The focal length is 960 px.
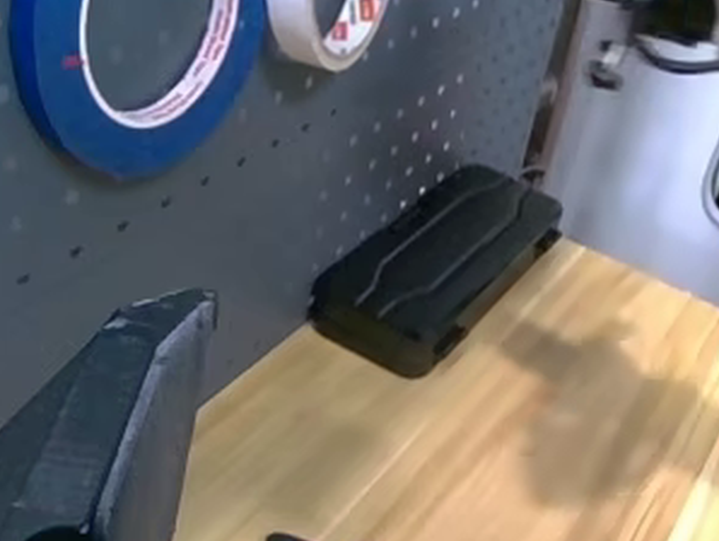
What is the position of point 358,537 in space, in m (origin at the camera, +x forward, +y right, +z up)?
(0.441, -0.001, -0.125)

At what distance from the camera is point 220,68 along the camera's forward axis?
1.236 ft

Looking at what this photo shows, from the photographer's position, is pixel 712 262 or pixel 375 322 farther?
pixel 712 262

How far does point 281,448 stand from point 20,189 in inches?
8.27

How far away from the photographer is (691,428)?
0.503 m

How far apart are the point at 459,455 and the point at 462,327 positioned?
0.086 meters

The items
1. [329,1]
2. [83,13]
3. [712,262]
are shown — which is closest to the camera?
[83,13]

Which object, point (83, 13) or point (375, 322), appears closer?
point (83, 13)

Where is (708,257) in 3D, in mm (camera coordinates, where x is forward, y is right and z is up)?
(1096, 409, 15)

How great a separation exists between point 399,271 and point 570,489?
0.541 ft

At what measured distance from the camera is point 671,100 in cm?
100.9

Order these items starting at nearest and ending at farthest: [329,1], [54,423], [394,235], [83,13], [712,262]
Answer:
[54,423] → [83,13] → [329,1] → [394,235] → [712,262]

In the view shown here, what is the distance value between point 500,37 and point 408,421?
277 millimetres

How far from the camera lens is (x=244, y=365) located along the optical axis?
511 millimetres

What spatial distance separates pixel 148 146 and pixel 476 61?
317 mm

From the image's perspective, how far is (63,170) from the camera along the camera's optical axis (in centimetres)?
34.5

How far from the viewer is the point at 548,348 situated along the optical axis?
1.839 feet

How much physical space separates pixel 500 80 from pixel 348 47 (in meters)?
0.256

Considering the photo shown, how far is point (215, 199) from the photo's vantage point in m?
0.429

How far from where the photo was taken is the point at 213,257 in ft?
1.455

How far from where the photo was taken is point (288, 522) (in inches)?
17.62

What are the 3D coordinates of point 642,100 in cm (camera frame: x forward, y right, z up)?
(102.8, 30.8, 18.5)

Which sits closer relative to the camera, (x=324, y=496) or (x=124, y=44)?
(x=124, y=44)
